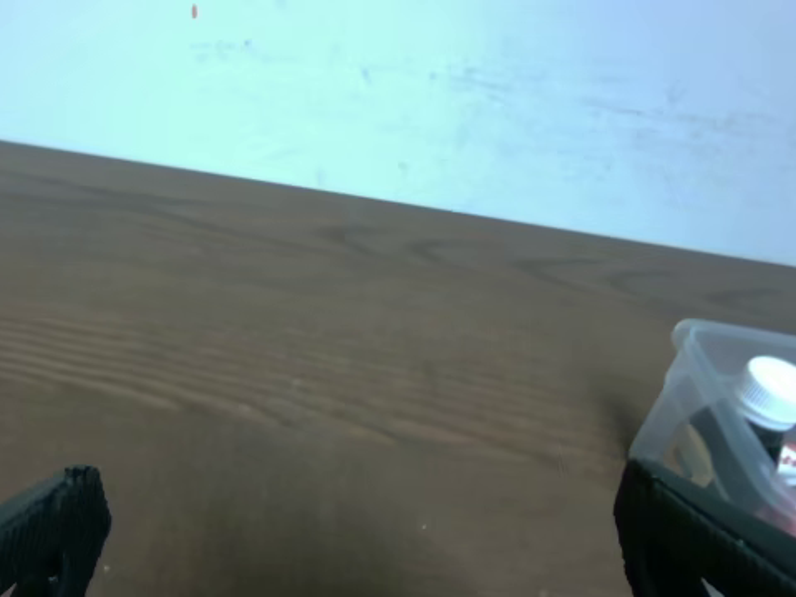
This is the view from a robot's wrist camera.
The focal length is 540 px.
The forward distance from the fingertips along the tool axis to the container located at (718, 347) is 19.6 centimeters.
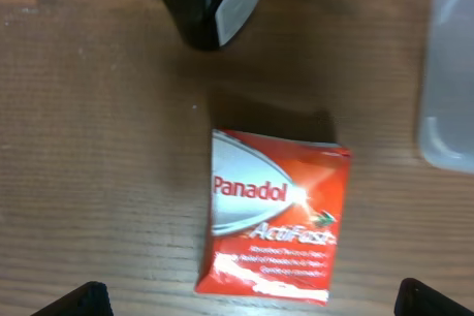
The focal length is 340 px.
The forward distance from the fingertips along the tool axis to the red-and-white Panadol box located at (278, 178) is 7.6 centimeters.
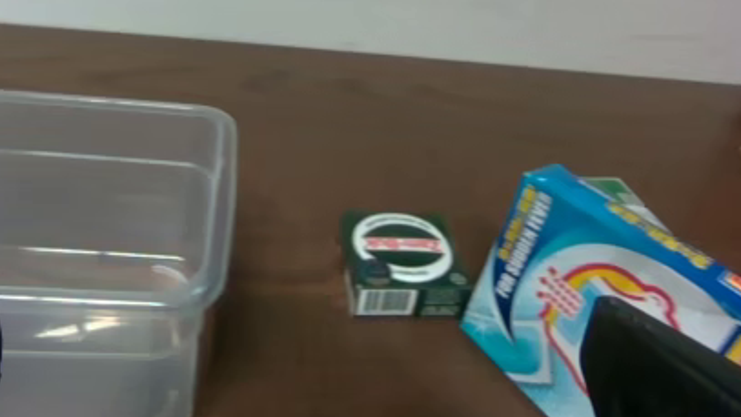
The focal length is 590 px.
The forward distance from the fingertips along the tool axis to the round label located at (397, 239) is 20.9 centimeters.
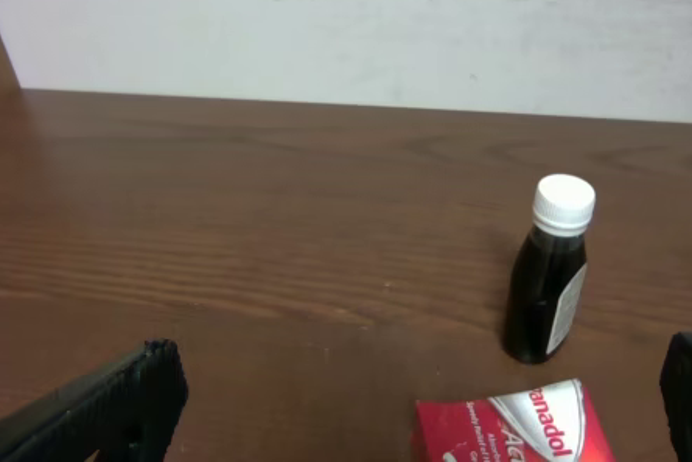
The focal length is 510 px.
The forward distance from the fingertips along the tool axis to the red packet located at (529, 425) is 8.6 centimeters.
